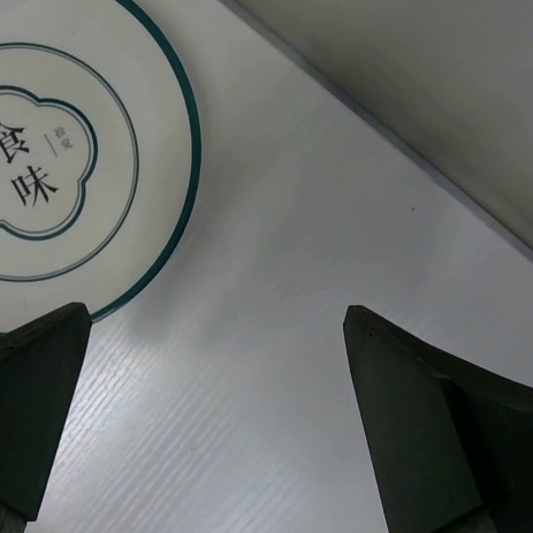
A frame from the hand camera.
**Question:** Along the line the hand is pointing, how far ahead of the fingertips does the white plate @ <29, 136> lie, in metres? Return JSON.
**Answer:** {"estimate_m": 0.107}

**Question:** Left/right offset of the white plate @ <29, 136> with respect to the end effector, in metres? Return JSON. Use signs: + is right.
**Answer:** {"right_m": -0.095}

